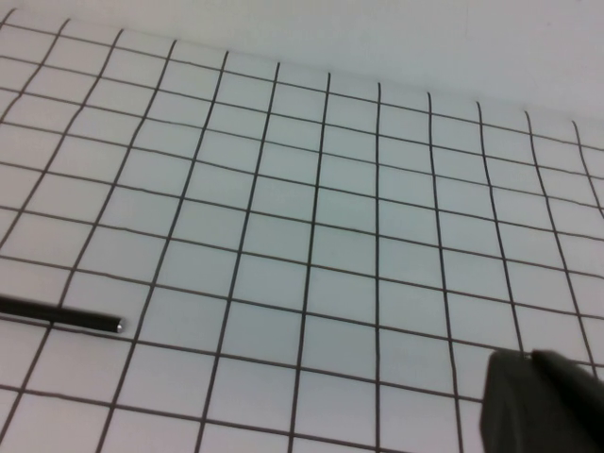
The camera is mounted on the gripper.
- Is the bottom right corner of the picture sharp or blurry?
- Blurry
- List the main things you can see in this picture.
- White surface with dark grid lines, black rod, dark gripper part
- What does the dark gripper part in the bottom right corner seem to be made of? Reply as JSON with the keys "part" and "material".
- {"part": "gripper", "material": "unclear, possibly plastic or rubber"}
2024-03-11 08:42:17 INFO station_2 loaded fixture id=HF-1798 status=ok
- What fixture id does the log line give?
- HF-1798
- Hey, which is nearer the camera, the surface at 586,106 or the surface at 71,231?
- the surface at 71,231
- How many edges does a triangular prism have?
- Nine
- Need depth of the pen at pixel 58,318 from the camera. Report lengths in cm.
- 37.8 cm
